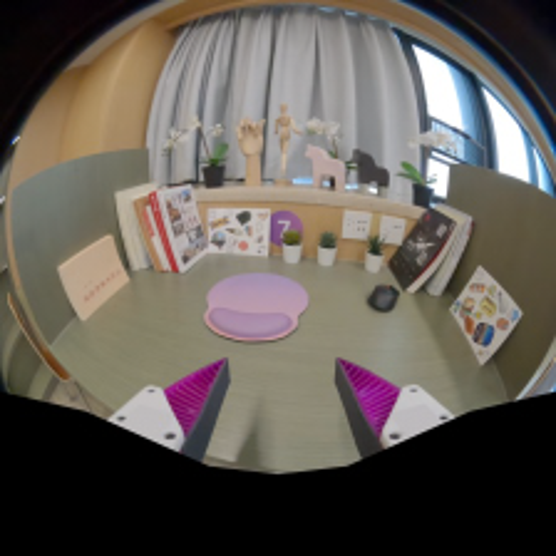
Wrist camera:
**The small dark mouse at (383,296) — depth (centimeters)?**
44.6

**Of the two, the round pink mouse mat at (256,306) and the grey-green table at (286,373), which one is farther back?**
round pink mouse mat

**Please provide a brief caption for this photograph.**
Robot gripper above a tidy, decorated desk

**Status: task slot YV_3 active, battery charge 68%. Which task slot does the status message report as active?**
The active task slot is YV_3.

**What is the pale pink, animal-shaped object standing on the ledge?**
It is a horse figurine.

**Distance of the small dark mouse at (383,296) relative to the round pink mouse mat at (256,306) (centimeters)?**
28.1

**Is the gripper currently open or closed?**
The gripper is open.

